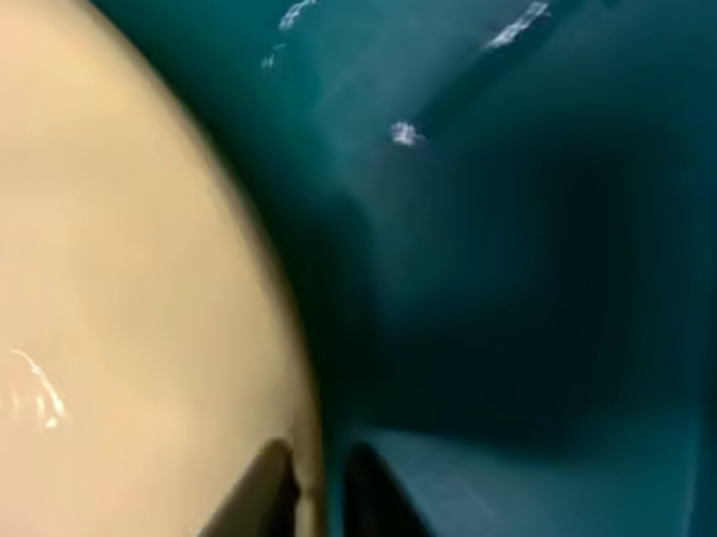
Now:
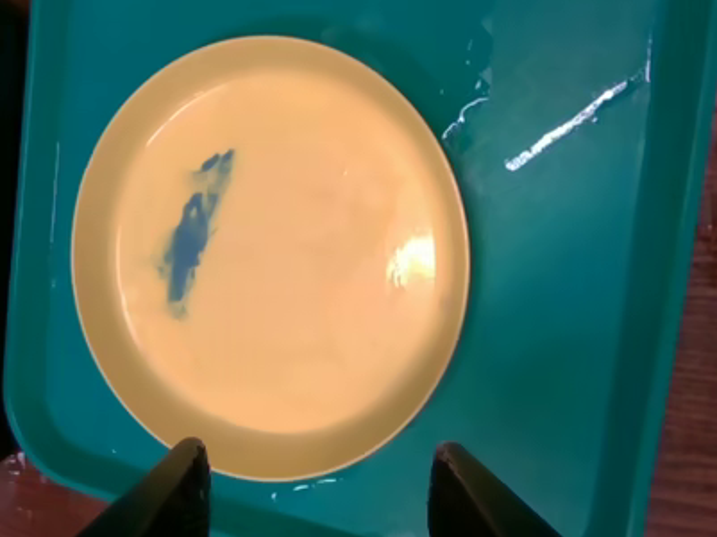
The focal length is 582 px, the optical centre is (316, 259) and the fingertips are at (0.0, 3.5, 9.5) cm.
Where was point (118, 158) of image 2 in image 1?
out of view
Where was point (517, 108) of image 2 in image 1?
out of view
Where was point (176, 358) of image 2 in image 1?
out of view
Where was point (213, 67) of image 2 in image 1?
out of view
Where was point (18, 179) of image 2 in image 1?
out of view
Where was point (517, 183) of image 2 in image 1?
[428, 177]
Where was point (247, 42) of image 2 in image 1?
out of view
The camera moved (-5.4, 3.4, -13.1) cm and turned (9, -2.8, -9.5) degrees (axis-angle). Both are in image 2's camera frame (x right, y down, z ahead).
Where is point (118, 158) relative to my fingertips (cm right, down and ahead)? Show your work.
Match in image 1: out of view, so can't triangulate
Estimated depth ≈ 27.7 cm
Right of the camera = (x - centre x) · depth / focal length = (118 - 316) · 27.7 / 582 = -9.4 cm
Down from the camera = (y - centre y) · depth / focal length = (158 - 259) · 27.7 / 582 = -4.8 cm
From the fingertips = (right, down, depth) - fingertips = (-9.4, -4.8, 27.7) - (0.0, 3.5, 9.5) = (-9.4, -8.3, 18.2) cm
Between the fingers? no
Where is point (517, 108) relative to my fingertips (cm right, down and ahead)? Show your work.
Match in image 1: out of view, so can't triangulate
Estimated depth ≈ 22.2 cm
Right of the camera = (x - centre x) · depth / focal length = (517 - 316) · 22.2 / 582 = 7.7 cm
Down from the camera = (y - centre y) · depth / focal length = (108 - 259) · 22.2 / 582 = -5.8 cm
From the fingertips = (right, down, depth) - fingertips = (7.7, -5.8, 22.2) - (0.0, 3.5, 9.5) = (7.7, -9.3, 12.7) cm
Between the fingers? no
